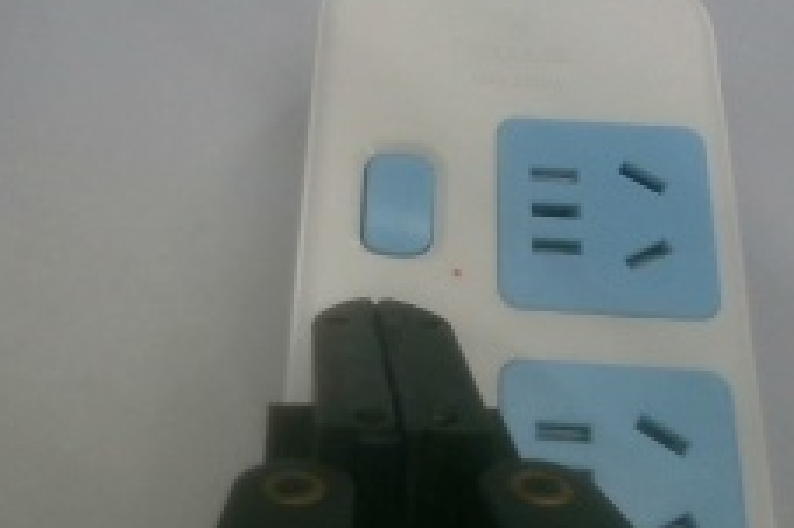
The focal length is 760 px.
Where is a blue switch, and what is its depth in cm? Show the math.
Position in the image: (400, 204)
Opposite edges: (362, 206), (431, 206)
Apparent span = 431 - 362 = 69 px
Physical span ≈ 1.1 cm
Depth = focal length × physical span / apparent span = 760 × 1.1 / 69 = 12.1 cm
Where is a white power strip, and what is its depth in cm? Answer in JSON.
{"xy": [519, 54], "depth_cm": 13.3}
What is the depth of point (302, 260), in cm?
12.2
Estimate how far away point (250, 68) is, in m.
0.17
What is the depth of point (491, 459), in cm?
7.7
